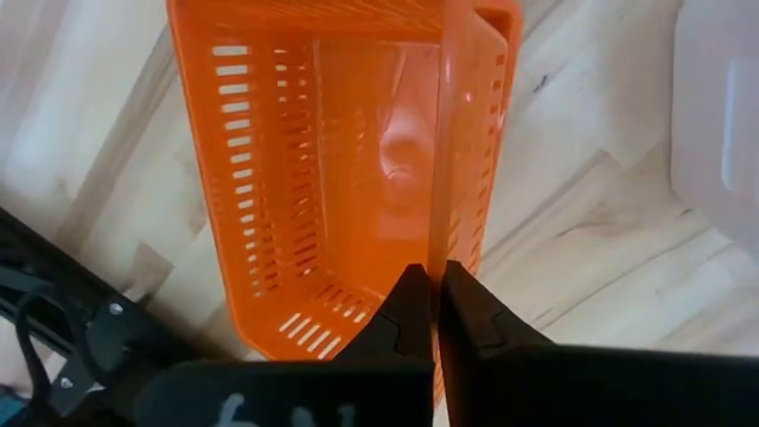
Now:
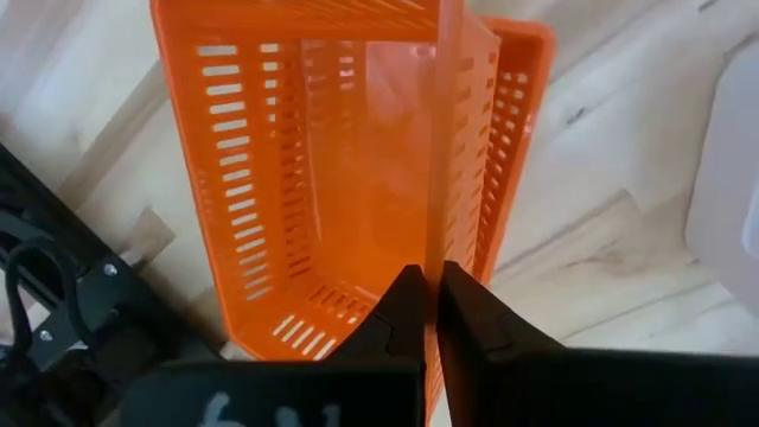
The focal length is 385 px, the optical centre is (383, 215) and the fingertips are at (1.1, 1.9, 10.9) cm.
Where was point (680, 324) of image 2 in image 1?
[682, 277]
